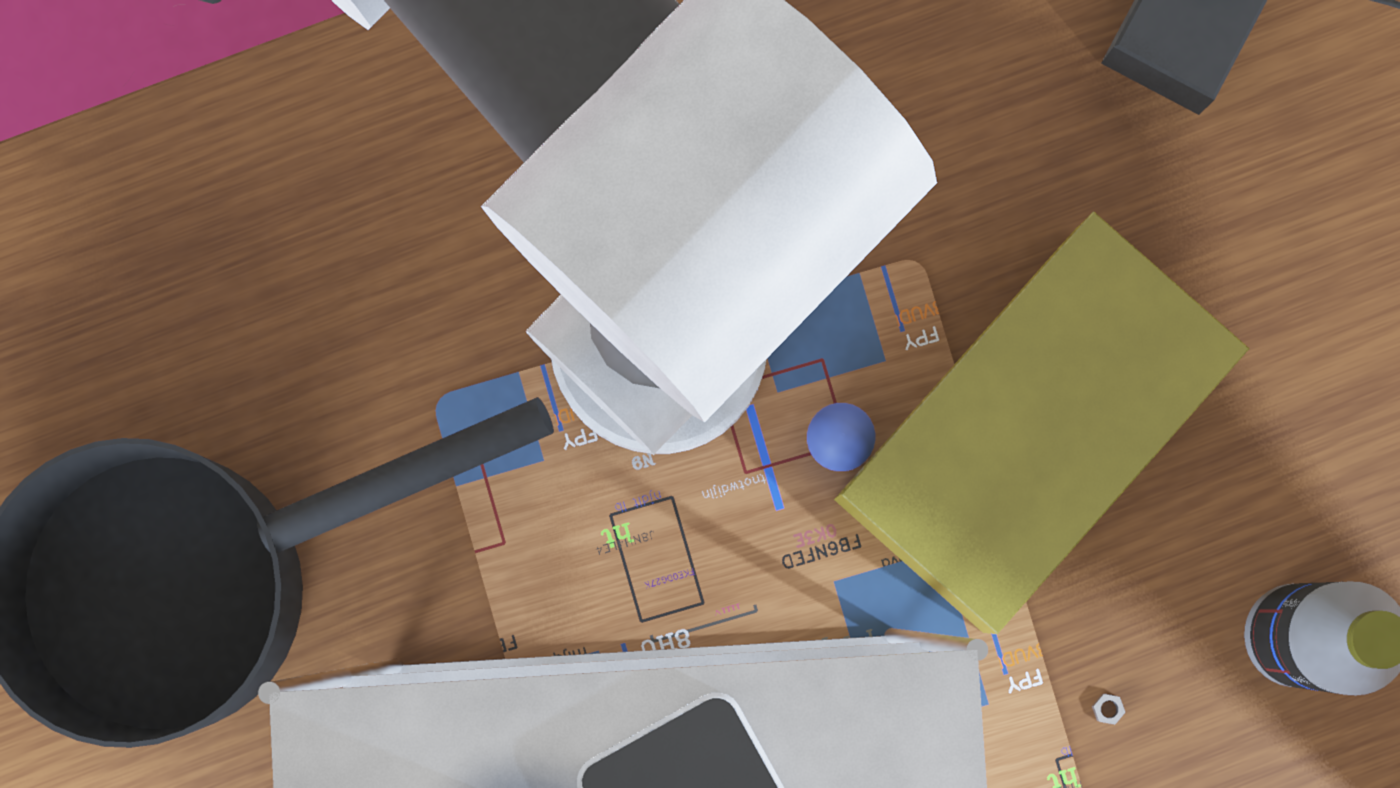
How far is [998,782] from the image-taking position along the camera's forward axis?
4.836ft

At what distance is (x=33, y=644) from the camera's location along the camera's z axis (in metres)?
1.475

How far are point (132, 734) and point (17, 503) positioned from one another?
14.6 cm

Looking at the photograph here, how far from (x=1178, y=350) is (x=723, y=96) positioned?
732mm

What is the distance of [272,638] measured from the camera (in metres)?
1.387

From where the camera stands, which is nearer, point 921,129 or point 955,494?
point 955,494

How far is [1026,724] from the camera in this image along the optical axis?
4.845ft

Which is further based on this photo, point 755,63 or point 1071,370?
point 1071,370

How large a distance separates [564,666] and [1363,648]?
0.411 m

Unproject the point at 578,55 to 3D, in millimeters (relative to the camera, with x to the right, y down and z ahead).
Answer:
(-38, -106, 794)

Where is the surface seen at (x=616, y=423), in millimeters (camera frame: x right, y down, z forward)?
(-48, 17, 1455)

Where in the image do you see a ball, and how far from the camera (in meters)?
[841, 437], 1.450 meters

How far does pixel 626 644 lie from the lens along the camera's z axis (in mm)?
1480

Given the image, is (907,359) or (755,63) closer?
(755,63)

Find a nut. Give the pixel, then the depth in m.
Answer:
(1118, 709), 1.471 m

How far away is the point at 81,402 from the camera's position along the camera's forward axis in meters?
1.492

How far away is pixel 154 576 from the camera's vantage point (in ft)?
4.855

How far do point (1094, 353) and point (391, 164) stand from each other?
1.409 ft

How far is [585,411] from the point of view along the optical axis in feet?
4.777
